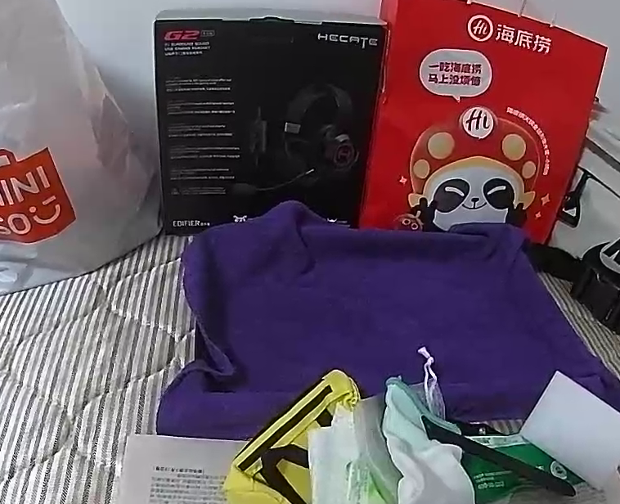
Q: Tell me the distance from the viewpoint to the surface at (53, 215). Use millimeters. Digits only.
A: 401
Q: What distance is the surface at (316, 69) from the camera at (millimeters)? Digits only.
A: 453
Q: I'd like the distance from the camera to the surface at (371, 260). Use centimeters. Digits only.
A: 50.8
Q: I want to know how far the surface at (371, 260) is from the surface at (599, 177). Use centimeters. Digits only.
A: 28.3
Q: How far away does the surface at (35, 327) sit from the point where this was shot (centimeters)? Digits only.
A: 40.6
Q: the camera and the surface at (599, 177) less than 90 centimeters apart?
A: yes
